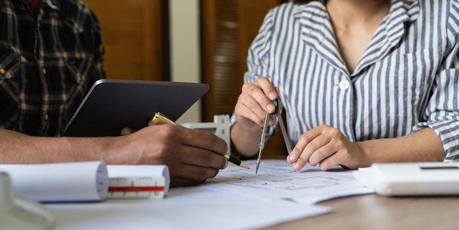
(1) Determine whether the drafting compass is positioned at a distance of less than 300 cm from the camera.
Solution: Yes.
(2) camera to pixel (350, 86) longer than camera to the gold pen?
Solution: Yes.
(3) Where along the depth axis is pixel (183, 153), counting from the camera?
Solution: 85.2 cm.
(4) What distance separates the black tablet from the camera?
Solution: 99.6 cm.
(5) Distance of the black tablet at (130, 105) relative to the drafting compass at (265, 128)?
Solution: 19.4 cm.
